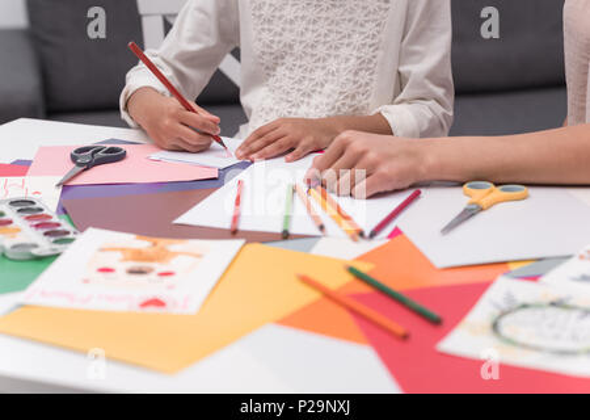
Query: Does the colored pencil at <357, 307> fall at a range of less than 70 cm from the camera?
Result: No.
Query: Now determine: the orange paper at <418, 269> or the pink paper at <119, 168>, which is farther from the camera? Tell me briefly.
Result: My answer is the pink paper.
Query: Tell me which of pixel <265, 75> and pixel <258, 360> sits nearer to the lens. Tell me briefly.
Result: Pixel <258, 360> is closest.
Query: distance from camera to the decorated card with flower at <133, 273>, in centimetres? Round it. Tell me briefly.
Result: I'd say 104 cm.
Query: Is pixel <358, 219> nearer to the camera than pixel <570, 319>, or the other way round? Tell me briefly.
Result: Pixel <570, 319> is in front.
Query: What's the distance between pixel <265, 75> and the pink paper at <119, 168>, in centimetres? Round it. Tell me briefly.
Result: It comes to 53 cm.
